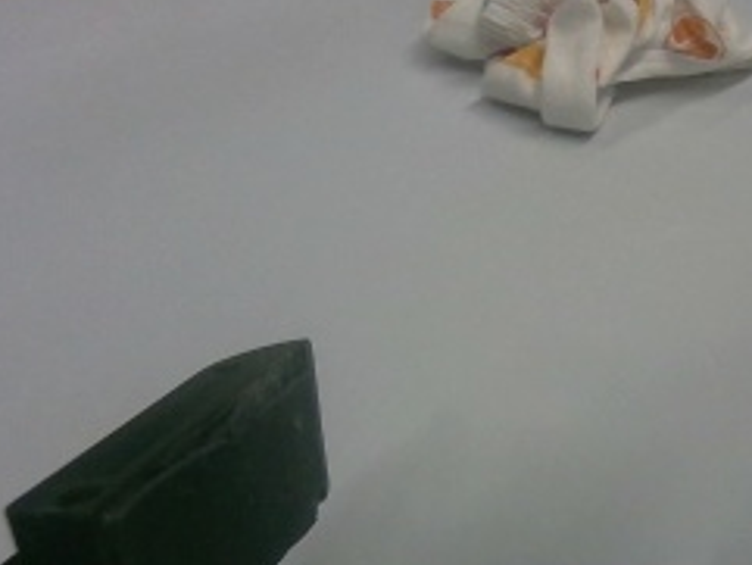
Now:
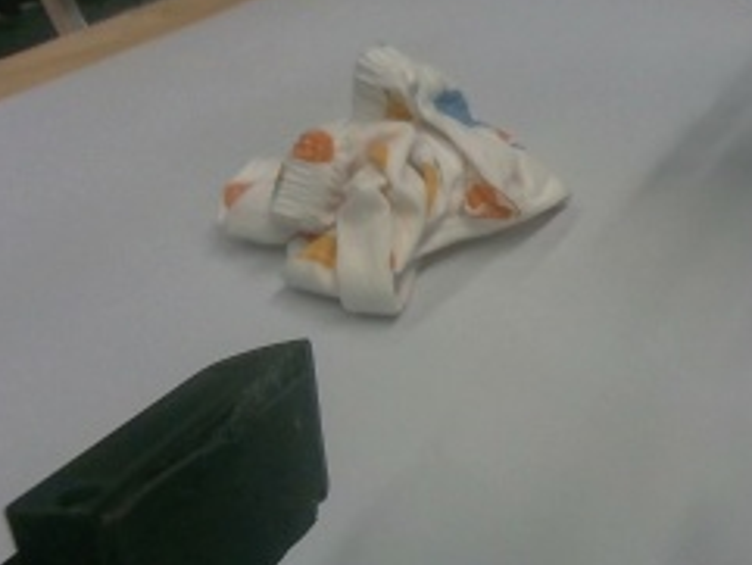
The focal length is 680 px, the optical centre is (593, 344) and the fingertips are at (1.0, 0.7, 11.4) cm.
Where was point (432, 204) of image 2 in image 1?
[642, 26]
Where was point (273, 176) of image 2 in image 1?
out of view
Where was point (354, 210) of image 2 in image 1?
[567, 17]
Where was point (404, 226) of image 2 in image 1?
[612, 41]
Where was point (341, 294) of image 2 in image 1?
[542, 104]
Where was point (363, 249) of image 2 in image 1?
[571, 58]
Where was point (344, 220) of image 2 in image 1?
[555, 27]
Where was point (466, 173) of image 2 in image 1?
[676, 4]
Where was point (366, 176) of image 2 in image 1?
out of view
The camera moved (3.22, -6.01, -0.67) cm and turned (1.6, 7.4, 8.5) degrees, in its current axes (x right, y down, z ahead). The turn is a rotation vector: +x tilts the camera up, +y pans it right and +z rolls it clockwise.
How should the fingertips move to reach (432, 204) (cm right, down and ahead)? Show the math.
Match in image 1: (642, 26)
Lens distortion: small
With the camera's turn undone = (642, 26) rotated by (-1.6, -7.4, -8.5) degrees = (509, 51)
Parallax in y = 51 - 204 = -153 px
Pixels from centre = 51 - 344 = -293 px
Depth = (focal length * move down - pixels from centre * move ahead) / parallax = (680 * (-6.01) - (-293) * (-0.67)) / (-153) = (-4086.8 - 196.31) / (-153) = -4283.11 / (-153) = 28.0 cm
Right of the camera = (x - centre x) * depth / focal length = (432 - 593) * 28.0 / 680 = -6.6 cm
Down from the camera = (y - centre y) * depth / focal length = (204 - 344) * 28.0 / 680 = -5.8 cm
From the fingertips = (right, down, depth) - fingertips = (-6.6, -5.8, 28.0) - (1.0, 0.7, 11.4) = (-7.6, -6.5, 16.6) cm
Would the fingertips close on that exact spot? no
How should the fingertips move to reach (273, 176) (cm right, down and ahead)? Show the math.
Match in image 1: out of view, so can't triangulate
Estimated depth: about 30.4 cm
Right of the camera = (x - centre x) * depth / focal length = (273 - 593) * 30.4 / 680 = -14.3 cm
Down from the camera = (y - centre y) * depth / focal length = (176 - 344) * 30.4 / 680 = -7.5 cm
From the fingertips = (right, down, depth) - fingertips = (-14.3, -7.5, 30.4) - (1.0, 0.7, 11.4) = (-15.3, -8.2, 19.0) cm
Would the fingertips close on that exact spot? no
